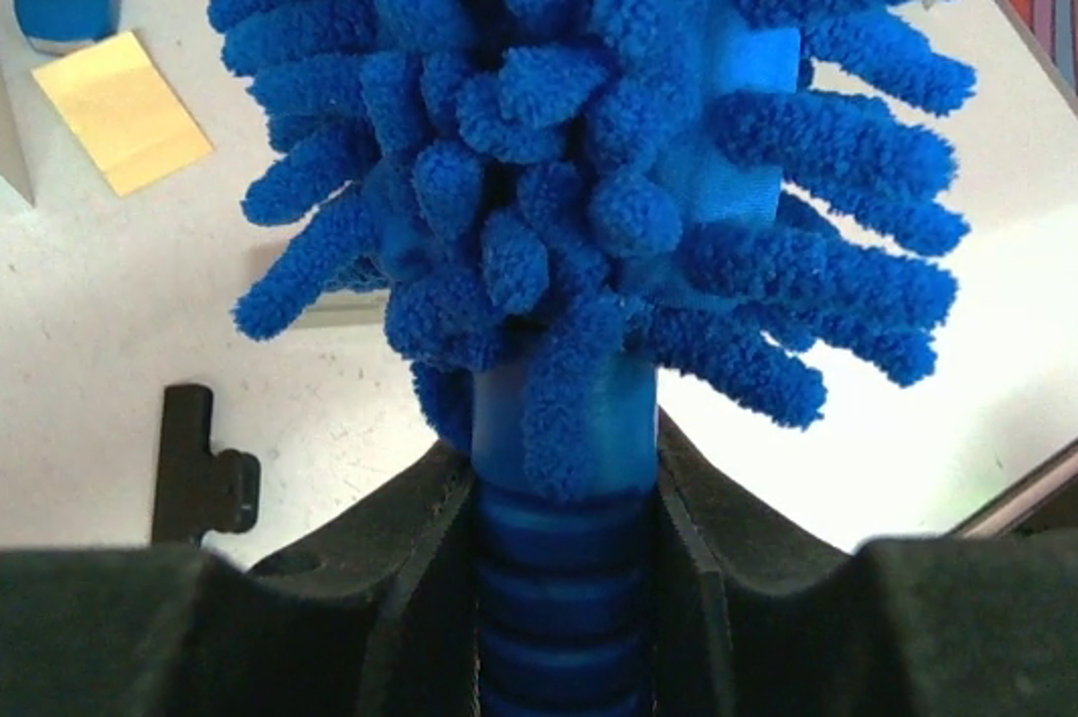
How wide should I open the fingers to get around the small yellow block? In inches, please. Roughly is fine. -> 2 inches
Measure longest side of the small yellow block. In inches, please. Roughly is fine. -> 3 inches
depth from camera for the small yellow block
In inches, please. Roughly is fine. -> 16 inches
